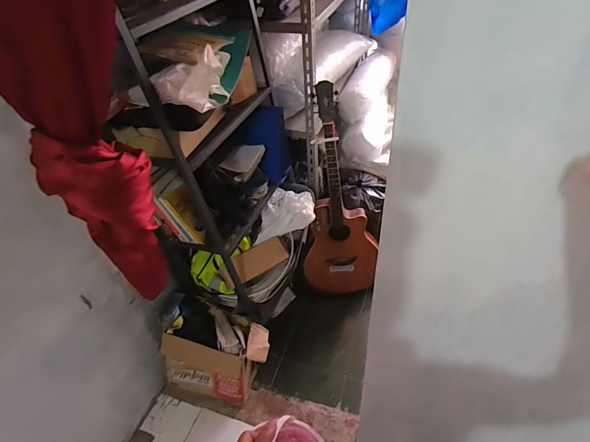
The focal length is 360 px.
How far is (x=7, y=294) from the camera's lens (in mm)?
892

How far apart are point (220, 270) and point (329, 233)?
54.4 centimetres

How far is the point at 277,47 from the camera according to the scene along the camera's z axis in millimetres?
1602

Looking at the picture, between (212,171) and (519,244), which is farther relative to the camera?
(212,171)

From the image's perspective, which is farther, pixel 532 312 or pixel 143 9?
pixel 143 9

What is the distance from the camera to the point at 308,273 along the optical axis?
1.73m

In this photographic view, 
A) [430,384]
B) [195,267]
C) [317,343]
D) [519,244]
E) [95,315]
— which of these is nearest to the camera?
[519,244]

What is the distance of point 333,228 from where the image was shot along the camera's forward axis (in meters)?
1.70

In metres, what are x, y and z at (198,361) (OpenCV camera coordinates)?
(-0.384, 0.564, 1.460)

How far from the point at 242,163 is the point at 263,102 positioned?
23.6 cm

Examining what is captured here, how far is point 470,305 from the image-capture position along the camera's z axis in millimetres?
526

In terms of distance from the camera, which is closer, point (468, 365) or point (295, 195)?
point (468, 365)

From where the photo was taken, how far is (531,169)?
1.183 feet

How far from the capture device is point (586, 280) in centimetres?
42.7

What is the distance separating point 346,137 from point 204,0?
1.04 metres

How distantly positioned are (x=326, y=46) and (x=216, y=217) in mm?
1231

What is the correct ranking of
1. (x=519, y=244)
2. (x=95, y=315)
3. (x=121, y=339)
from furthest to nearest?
(x=121, y=339) → (x=95, y=315) → (x=519, y=244)

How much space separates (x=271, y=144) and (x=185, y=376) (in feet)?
3.29

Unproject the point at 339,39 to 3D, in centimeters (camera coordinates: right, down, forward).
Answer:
(25.6, -103.3, 202.3)

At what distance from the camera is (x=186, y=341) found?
1410 mm

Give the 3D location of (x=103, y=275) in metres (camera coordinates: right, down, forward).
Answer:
(-0.586, 0.168, 1.140)

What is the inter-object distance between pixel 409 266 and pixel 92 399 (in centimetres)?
127.6

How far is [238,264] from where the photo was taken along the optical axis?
4.753 ft
